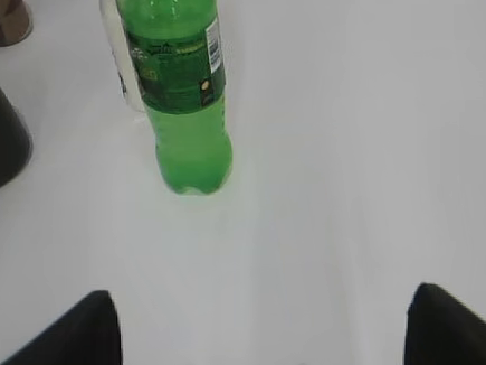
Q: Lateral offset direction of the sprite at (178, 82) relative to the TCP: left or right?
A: left
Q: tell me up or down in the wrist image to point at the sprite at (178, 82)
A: up
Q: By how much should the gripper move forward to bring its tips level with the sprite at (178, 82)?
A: 9 inches
